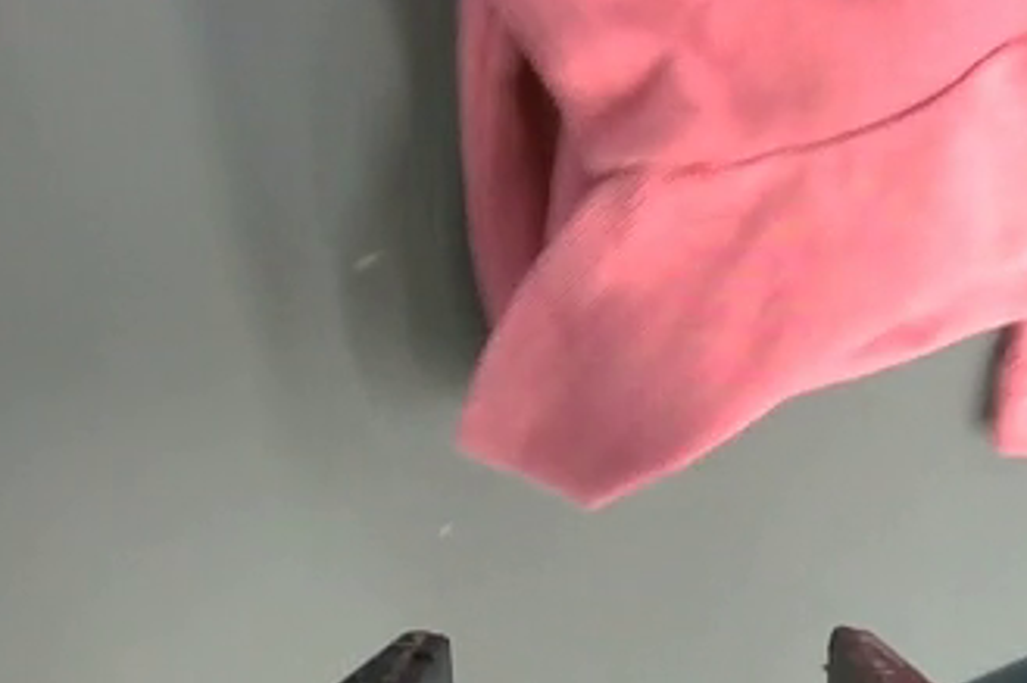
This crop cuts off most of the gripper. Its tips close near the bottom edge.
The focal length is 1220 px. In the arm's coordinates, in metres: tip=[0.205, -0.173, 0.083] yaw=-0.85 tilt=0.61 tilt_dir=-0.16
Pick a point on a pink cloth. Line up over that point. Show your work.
Pink cloth: at (872, 57)
Where the gripper would land: (435, 431)
Offset right in the picture ≈ 0.050 m
Offset up in the picture ≈ 0.063 m
Picture right, in the arm's axes = (cos(yaw), sin(yaw)) = (cos(-0.85), sin(-0.85)) = (0.660, -0.751)
Picture up, in the arm's axes = (-sin(yaw), cos(yaw)) = (0.751, 0.660)
Move = offset right · picture right + offset up · picture up = 0.050 · (0.660, -0.751) + 0.063 · (0.751, 0.660) = (0.080, 0.004) m
Goal = tip + move = (0.205, -0.173) + (0.080, 0.004) = (0.285, -0.169) m
Length of the move = √(0.080² + 0.004²) = 0.080 m
Already lined up (within 0.02 m)? 0.080 ≥ 0.02, so no
